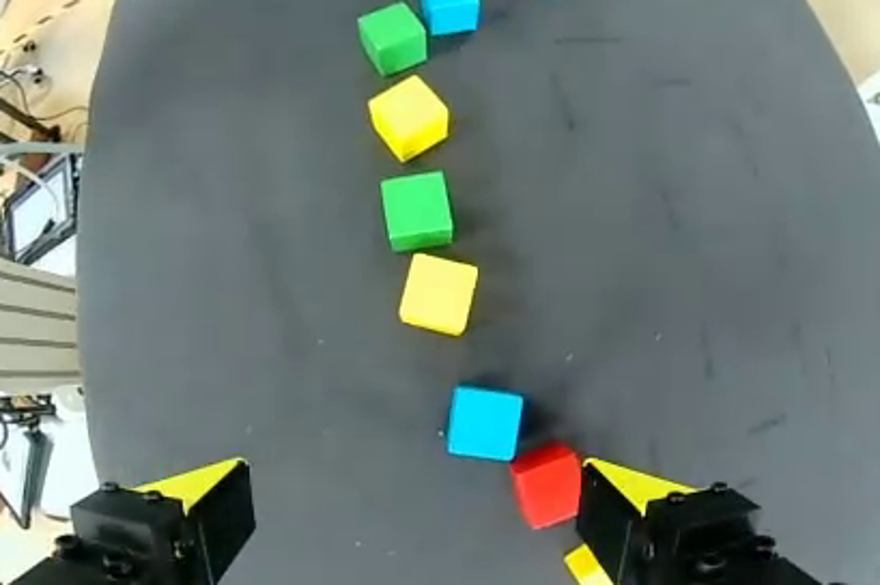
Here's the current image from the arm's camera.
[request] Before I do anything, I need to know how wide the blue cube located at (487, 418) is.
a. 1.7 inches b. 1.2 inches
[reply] b. 1.2 inches
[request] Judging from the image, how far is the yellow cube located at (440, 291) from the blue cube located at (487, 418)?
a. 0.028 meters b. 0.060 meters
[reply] b. 0.060 meters
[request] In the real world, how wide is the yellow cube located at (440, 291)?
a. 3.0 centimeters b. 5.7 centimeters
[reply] a. 3.0 centimeters
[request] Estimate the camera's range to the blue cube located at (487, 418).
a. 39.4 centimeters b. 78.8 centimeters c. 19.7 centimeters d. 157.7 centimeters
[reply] c. 19.7 centimeters
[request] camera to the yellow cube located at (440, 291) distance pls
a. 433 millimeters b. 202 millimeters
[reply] b. 202 millimeters
